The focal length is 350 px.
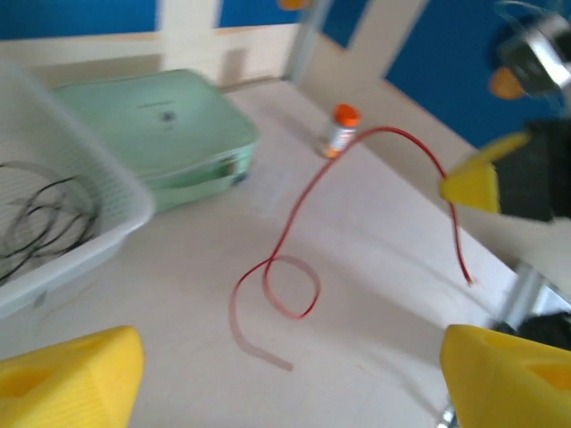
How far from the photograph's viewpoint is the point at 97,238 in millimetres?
361

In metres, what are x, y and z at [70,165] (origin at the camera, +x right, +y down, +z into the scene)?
(-0.290, -0.065, 0.469)

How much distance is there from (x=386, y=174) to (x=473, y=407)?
74.7 centimetres

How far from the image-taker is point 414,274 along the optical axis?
619mm

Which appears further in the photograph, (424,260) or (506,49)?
(424,260)

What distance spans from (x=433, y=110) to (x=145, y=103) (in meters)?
0.584

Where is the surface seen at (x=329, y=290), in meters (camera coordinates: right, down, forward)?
(0.067, 0.118, 0.540)

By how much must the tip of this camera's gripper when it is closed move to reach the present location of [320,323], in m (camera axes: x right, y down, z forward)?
(0.048, 0.121, 0.406)

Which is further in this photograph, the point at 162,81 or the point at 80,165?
the point at 162,81

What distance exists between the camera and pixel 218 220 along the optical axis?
1.829ft

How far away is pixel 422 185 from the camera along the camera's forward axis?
0.845 meters

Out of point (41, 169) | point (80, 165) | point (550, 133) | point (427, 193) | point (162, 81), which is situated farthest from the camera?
point (427, 193)

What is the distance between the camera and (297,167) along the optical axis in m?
0.705

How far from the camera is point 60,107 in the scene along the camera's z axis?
461mm

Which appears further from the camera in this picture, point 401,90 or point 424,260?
point 401,90

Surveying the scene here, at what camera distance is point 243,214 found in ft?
1.908

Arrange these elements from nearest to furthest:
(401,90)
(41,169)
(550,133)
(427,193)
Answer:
(550,133), (41,169), (401,90), (427,193)

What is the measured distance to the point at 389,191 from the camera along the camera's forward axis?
0.753 meters

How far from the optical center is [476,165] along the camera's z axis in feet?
0.779

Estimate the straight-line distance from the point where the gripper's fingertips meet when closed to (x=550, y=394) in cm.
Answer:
5.5

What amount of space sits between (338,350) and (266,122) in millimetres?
498

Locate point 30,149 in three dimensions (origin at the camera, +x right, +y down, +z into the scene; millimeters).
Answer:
(-376, -94, 511)

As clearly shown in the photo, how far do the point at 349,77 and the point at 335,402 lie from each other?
724 mm

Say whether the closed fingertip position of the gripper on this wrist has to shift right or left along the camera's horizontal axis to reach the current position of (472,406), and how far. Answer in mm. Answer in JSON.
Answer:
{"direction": "right", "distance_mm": 42}

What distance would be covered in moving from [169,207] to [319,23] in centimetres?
62.1

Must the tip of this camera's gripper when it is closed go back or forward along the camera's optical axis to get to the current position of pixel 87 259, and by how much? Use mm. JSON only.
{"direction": "forward", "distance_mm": 256}

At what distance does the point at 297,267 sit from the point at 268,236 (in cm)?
7.0
